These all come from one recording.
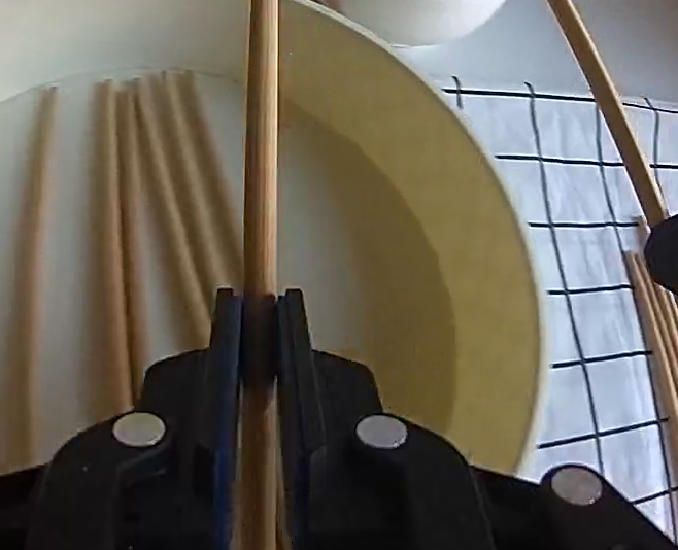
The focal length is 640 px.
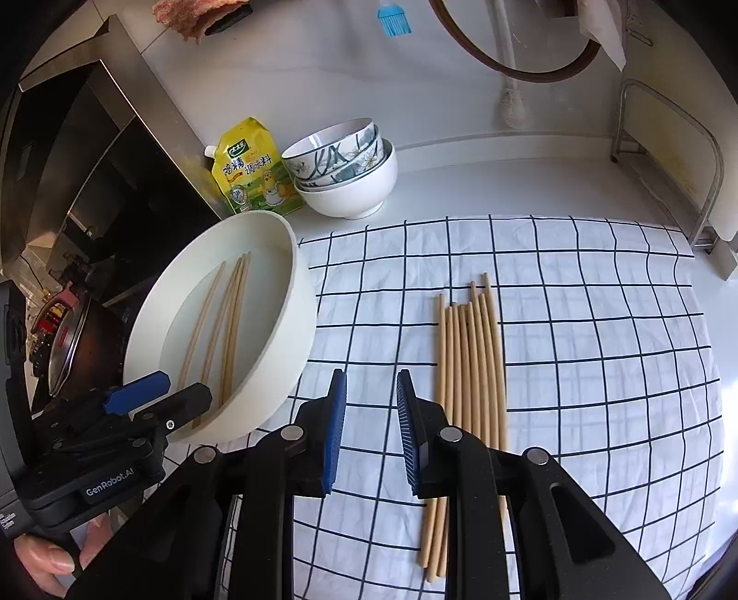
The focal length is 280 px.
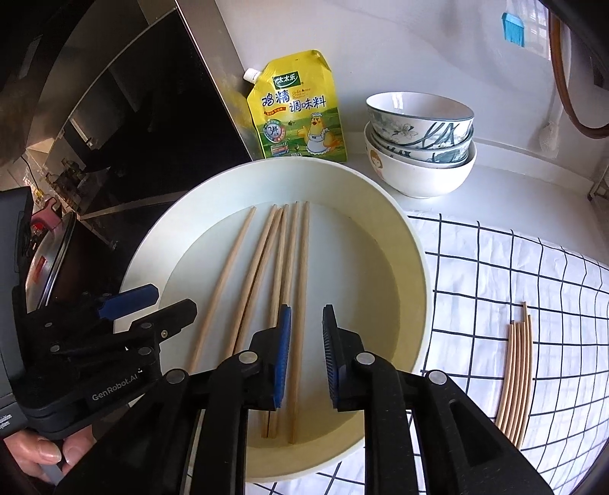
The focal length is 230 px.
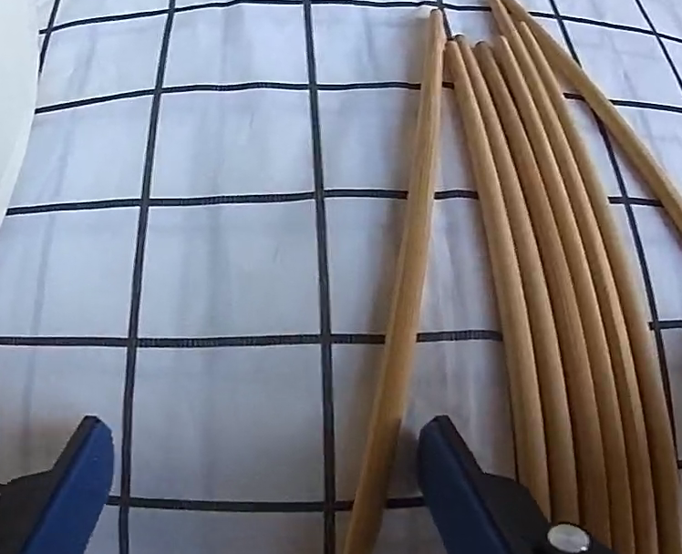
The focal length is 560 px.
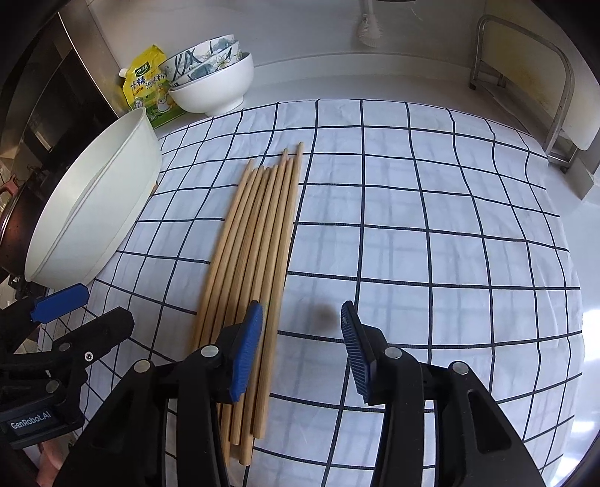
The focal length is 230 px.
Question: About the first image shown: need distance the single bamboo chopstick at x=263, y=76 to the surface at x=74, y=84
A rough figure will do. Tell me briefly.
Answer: Around 18 cm, point to point.

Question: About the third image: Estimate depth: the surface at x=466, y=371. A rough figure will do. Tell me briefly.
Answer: The surface at x=466, y=371 sits about 16 cm away.

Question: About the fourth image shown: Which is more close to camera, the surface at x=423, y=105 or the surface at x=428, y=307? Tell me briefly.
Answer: The surface at x=428, y=307 is closer.

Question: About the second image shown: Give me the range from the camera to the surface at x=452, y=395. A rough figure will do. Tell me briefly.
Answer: It's about 21 cm away.

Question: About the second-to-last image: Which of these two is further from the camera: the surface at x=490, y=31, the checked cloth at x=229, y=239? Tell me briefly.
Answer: The more distant is the surface at x=490, y=31.

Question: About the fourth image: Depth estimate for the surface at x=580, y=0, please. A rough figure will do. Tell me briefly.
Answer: Maybe 19 cm.

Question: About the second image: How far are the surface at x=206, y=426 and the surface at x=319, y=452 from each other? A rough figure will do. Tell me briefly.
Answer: It's about 16 cm.

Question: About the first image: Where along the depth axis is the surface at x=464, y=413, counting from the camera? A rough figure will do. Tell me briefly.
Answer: Around 25 cm.

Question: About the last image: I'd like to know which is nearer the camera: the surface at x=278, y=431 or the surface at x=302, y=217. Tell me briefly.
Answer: The surface at x=278, y=431 is closest.

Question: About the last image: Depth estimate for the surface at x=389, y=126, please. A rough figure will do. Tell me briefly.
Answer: Maybe 19 cm.

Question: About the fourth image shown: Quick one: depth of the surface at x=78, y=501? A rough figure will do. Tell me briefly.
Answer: 9 cm.

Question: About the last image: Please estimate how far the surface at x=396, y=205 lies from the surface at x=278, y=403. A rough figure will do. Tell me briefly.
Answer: Looks like 16 cm.

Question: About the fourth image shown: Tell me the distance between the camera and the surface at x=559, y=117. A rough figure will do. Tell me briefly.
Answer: Its depth is about 16 cm.

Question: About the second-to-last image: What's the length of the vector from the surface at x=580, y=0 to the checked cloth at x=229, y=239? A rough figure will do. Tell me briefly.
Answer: About 17 cm.

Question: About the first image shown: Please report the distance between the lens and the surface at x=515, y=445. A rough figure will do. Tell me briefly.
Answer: 21 cm.

